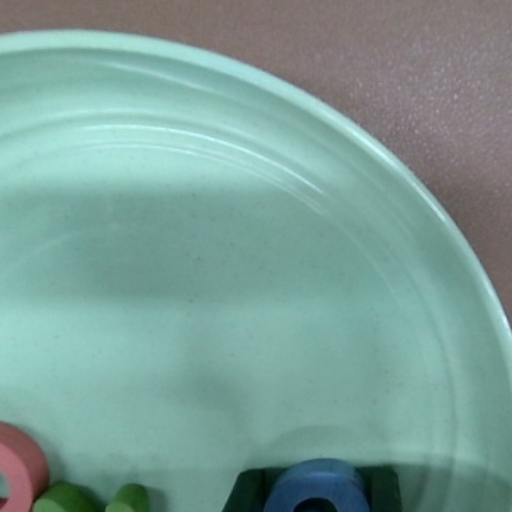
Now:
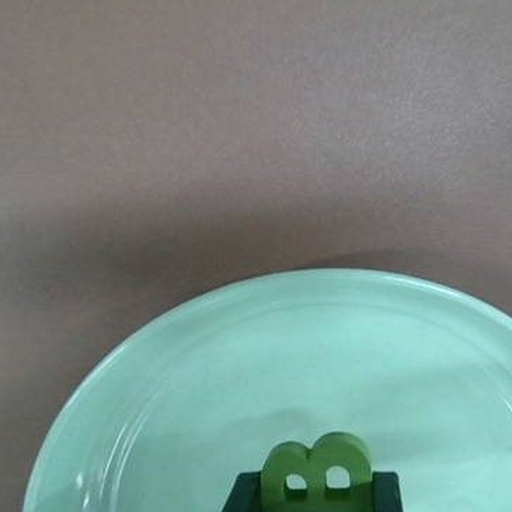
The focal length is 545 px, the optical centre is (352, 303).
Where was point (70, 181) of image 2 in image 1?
out of view
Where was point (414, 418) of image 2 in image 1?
[275, 315]
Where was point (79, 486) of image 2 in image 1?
out of view
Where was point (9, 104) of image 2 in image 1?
out of view
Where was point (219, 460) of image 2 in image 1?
[18, 318]
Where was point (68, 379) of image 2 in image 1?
out of view
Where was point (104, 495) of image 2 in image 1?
out of view
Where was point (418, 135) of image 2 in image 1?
out of view
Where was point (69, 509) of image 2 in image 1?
out of view
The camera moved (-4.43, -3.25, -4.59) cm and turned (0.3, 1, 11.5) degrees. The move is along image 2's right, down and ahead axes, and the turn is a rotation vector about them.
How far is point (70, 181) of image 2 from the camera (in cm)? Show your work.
Match in image 1: out of view, so can't triangulate
Depth ≈ 17.1 cm
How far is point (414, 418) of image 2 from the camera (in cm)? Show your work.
Match in image 1: (275, 315)
Lens distortion: small
With the camera's turn undone = (275, 315) rotated by (-0.3, -1, -11.5) degrees = (270, 334)
Disparity in x = 270 - 414 = -144 px
Pixels from centre = 270 - 352 = -82 px
Depth = (focal length · move right - pixels from centre · move ahead) / disparity = (545 · (-4.43) - (-82) · (-4.59)) / (-144) = (-2414.35 - 376.38) / (-144) = -2790.73 / (-144) = 19.4 cm
